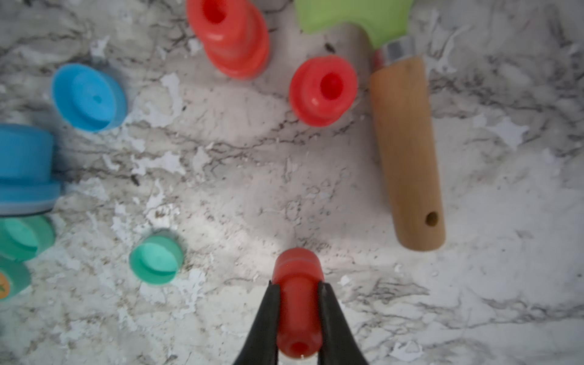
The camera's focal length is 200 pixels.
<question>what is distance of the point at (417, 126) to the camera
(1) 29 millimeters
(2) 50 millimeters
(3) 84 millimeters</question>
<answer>3</answer>
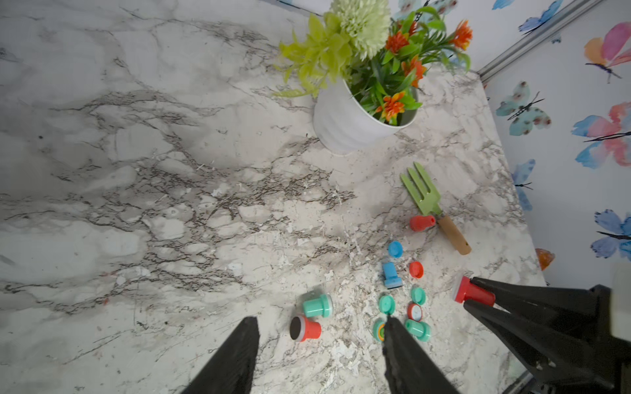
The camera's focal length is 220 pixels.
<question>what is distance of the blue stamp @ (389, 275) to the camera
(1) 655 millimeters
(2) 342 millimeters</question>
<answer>2</answer>
